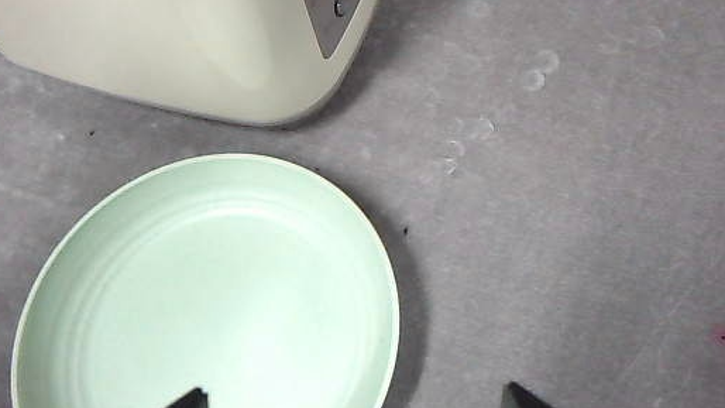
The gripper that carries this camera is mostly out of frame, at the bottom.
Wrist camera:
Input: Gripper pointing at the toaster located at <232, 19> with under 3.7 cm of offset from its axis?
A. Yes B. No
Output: B
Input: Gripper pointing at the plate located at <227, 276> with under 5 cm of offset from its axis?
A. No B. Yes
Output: A
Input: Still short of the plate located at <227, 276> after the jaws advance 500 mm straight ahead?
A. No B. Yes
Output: A
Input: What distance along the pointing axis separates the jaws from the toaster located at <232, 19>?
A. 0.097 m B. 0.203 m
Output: B
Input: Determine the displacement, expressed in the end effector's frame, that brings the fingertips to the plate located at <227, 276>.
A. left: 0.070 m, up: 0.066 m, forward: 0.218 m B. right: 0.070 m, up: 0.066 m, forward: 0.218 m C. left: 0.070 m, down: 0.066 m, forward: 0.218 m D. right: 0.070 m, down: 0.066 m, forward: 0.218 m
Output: C
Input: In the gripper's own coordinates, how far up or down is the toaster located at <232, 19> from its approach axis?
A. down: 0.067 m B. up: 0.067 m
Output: B
